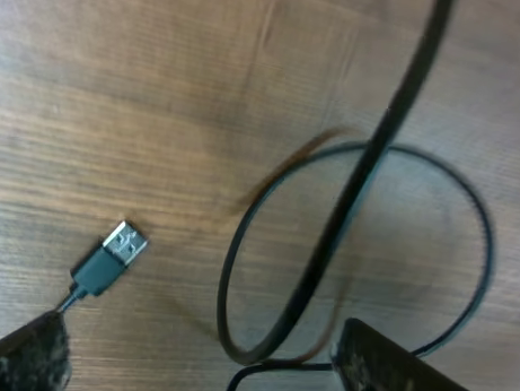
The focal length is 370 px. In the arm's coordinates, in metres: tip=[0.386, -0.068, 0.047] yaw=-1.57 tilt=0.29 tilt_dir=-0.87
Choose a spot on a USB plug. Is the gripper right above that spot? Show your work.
USB plug: pixel (103, 264)
Where the gripper would land: (172, 247)
Gap right in the image ≈ -0.028 m
Gap up in the image ≈ -0.004 m
Image right, in the arm's axes = (cos(yaw), sin(yaw)) = (cos(-1.57), sin(-1.57)) = (0.001, -1.000)
Image up, in the arm's axes = (-sin(yaw), cos(yaw)) = (1.000, 0.001)
Move = gap right · image right + gap up · image up = -0.028 · (0.001, -1.000) + (-0.004) · (1.000, 0.001) = (-0.004, 0.028) m
New position = tip + move = (0.386, -0.068) + (-0.004, 0.028) = (0.382, -0.040) m
Length of the move = √((-0.004)² + 0.028²) = 0.028 m
Lined up (within 0.02 m)? 0.028 ≥ 0.02, so no
